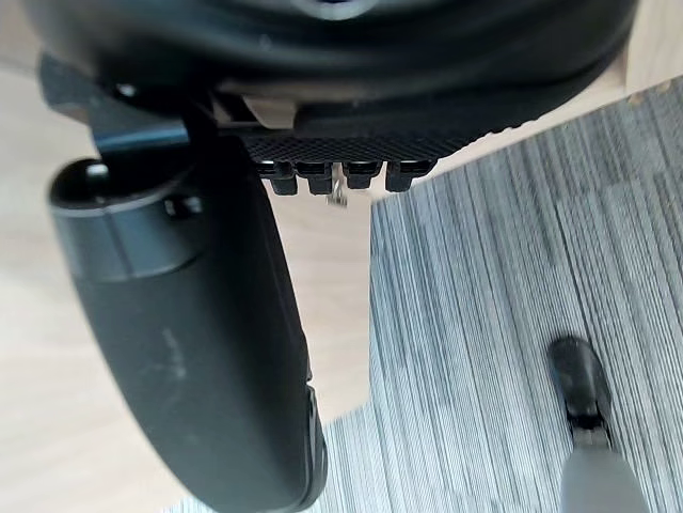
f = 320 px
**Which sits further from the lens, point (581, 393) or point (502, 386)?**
Point (502, 386) is more distant.

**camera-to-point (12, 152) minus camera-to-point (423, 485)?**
Around -38.3cm, I think.

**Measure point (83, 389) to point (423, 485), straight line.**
Somewhere around 62.1cm.

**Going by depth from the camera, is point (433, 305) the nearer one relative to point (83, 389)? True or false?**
false

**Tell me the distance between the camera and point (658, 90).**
Looks like 44.2cm.

